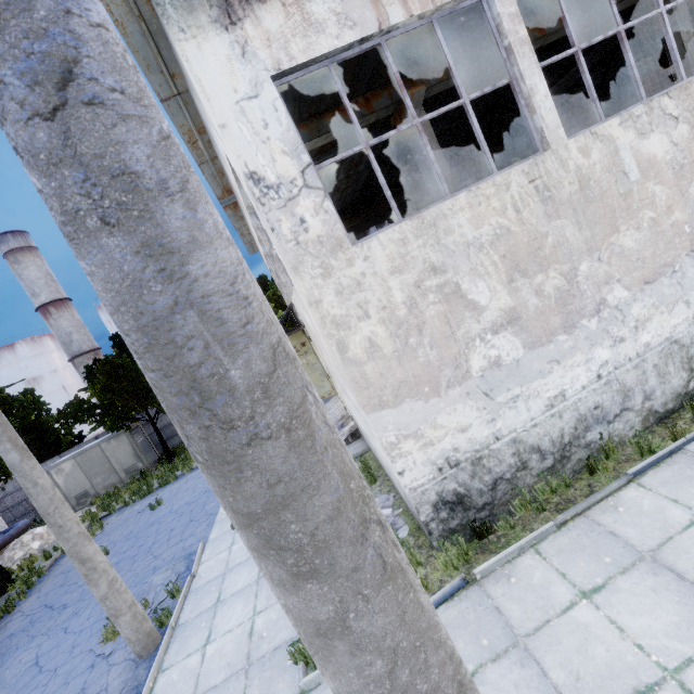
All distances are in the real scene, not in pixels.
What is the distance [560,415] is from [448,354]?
2412 mm

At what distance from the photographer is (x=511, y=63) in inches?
223

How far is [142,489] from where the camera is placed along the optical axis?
1983 centimetres

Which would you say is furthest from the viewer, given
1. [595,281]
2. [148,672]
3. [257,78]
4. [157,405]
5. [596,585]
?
[157,405]

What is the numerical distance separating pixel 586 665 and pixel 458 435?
2956 mm

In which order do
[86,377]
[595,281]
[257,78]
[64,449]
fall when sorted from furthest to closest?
1. [64,449]
2. [86,377]
3. [595,281]
4. [257,78]

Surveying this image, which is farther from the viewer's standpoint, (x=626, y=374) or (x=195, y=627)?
(x=195, y=627)

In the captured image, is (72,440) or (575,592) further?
(72,440)

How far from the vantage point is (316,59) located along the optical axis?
16.7 feet

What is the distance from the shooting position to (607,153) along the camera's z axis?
19.4 ft

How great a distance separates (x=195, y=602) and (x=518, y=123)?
104ft

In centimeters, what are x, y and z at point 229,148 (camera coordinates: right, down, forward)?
(-167, -283, 494)

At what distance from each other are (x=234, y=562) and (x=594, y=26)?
24.3 meters

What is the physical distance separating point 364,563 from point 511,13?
782cm

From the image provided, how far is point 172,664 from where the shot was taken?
21.9ft

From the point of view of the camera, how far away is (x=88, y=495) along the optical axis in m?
22.9

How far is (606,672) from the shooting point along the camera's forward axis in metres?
3.69

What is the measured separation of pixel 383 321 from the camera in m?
5.49

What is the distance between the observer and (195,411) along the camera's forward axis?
0.82 meters

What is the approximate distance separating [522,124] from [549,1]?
1616cm

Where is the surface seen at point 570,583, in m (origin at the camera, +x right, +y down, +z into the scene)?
(3.01, 3.18, 4.66)

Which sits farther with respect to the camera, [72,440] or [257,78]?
[72,440]

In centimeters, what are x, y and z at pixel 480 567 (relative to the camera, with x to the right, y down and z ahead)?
(206, 339, 534)
